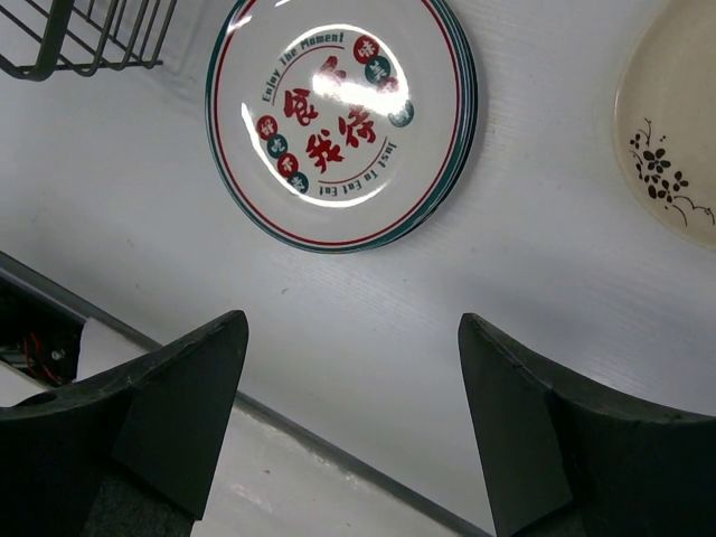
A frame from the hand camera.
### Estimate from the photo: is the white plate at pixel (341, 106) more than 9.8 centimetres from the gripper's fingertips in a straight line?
yes

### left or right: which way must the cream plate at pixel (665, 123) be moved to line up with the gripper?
left

